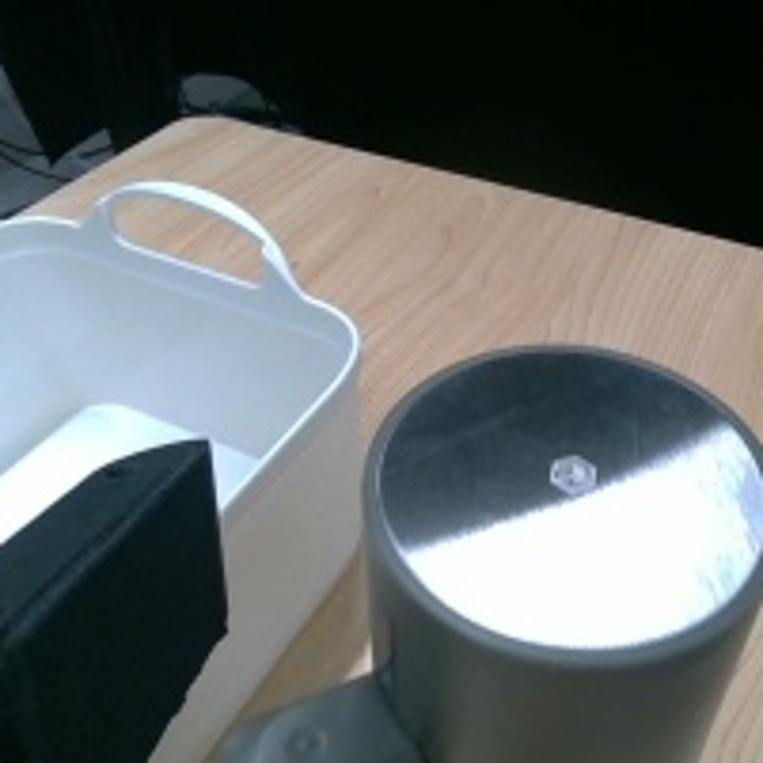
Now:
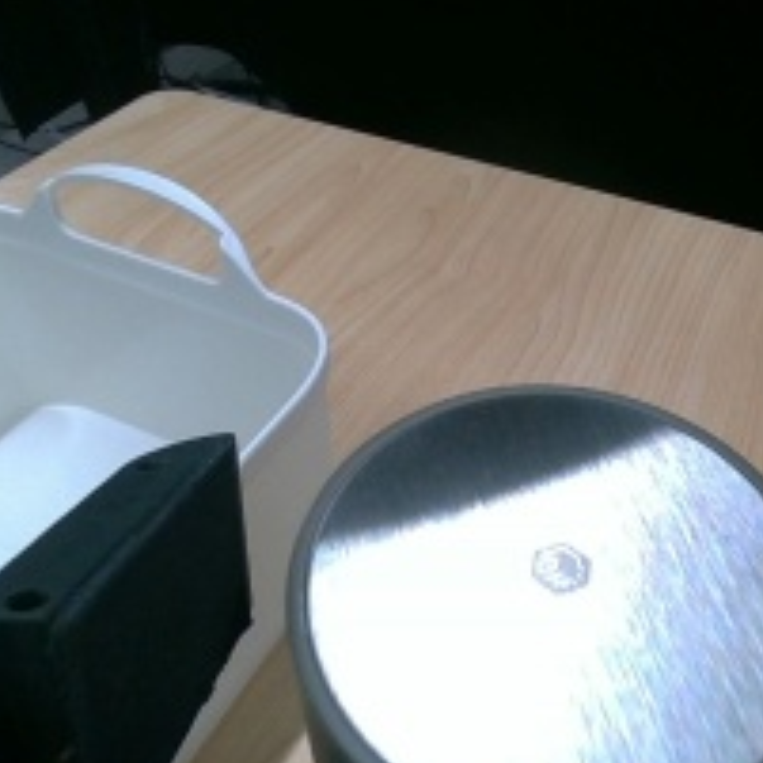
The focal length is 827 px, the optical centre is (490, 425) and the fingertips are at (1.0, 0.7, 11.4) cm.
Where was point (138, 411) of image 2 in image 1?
[175, 409]
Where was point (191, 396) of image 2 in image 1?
[225, 394]
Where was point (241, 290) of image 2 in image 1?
[280, 293]
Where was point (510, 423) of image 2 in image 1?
[534, 377]
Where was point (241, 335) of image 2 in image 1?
[277, 336]
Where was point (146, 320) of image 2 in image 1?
[190, 322]
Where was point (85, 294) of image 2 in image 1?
[134, 298]
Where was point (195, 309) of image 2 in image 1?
[235, 311]
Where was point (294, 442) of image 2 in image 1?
[326, 432]
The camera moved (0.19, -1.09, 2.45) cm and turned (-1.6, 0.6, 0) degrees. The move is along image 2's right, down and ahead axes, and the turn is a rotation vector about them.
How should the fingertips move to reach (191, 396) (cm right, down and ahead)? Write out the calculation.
In image 1: (225, 394)
Lens distortion: small
Corrected for the turn = (225, 394) rotated by (1.6, -0.6, 0) degrees = (215, 371)
Shift in y = 371 - 396 = -25 px
Pixels from centre = 371 - 425 = -54 px
Depth = (focal length · move down - pixels from centre · move ahead) / shift = (827 · (-1.09) - (-54) · 2.45) / (-25) = (-901.43 - (-132.3)) / (-25) = -769.13 / (-25) = 30.8 cm
Right of the camera = (x - centre x) · depth / focal length = (191 - 490) · 30.8 / 827 = -11.1 cm
Down from the camera = (y - centre y) · depth / focal length = (396 - 425) · 30.8 / 827 = -1.1 cm
Offset = (right, down, depth) - fingertips = (-11.1, -1.1, 30.8) - (1.0, 0.7, 11.4) = (-12.1, -1.8, 19.4) cm
Between the fingers? no
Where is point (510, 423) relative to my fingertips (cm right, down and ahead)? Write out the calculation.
In image 1: (534, 377)
Lens distortion: small
Corrected for the turn = (534, 377) rotated by (1.6, -0.6, 0) degrees = (525, 354)
Shift in y = 354 - 423 = -69 px
Pixels from centre = 354 - 425 = -71 px
Depth = (focal length · move down - pixels from centre · move ahead) / shift = (827 · (-1.09) - (-71) · 2.45) / (-69) = (-901.43 - (-173.95)) / (-69) = -727.48 / (-69) = 10.5 cm
Right of the camera = (x - centre x) · depth / focal length = (510 - 490) · 10.5 / 827 = 0.3 cm
Down from the camera = (y - centre y) · depth / focal length = (423 - 425) · 10.5 / 827 = 0.0 cm
Offset = (right, down, depth) - fingertips = (0.3, 0.0, 10.5) - (1.0, 0.7, 11.4) = (-0.7, -0.7, -0.9) cm
Between the fingers? yes
